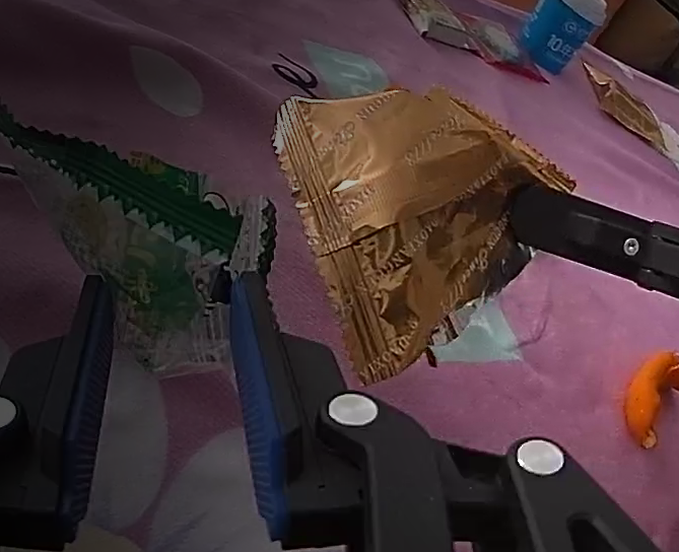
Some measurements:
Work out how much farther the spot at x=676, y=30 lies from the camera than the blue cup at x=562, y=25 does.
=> 818 mm
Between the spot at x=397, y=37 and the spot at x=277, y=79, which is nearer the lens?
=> the spot at x=277, y=79
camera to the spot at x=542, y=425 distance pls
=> 244 mm
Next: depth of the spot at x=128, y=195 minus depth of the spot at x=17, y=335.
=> -32 mm
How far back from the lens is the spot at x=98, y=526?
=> 139 mm
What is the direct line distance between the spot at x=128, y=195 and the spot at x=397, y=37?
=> 305 mm
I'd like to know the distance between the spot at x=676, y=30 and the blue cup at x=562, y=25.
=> 1105 mm
